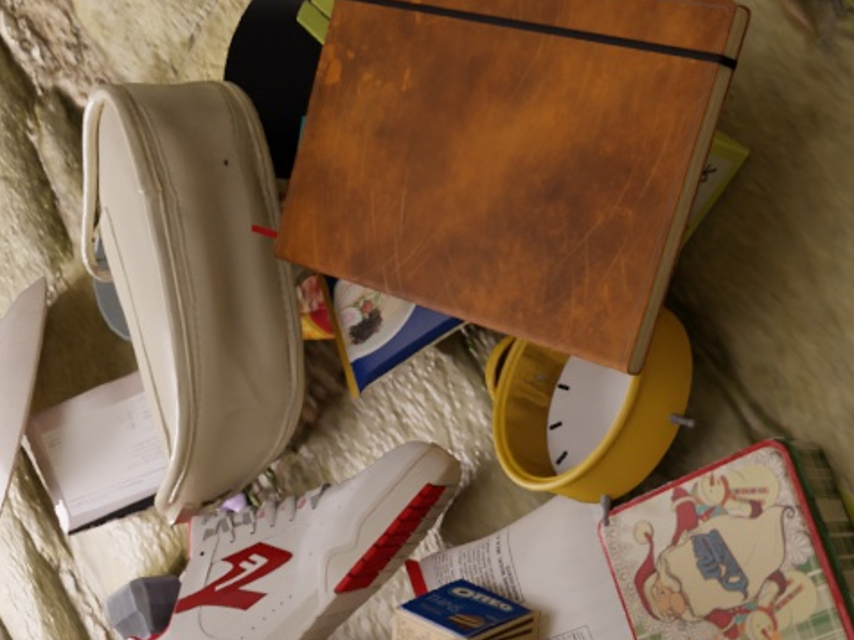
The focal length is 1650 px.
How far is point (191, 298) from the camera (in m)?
0.920
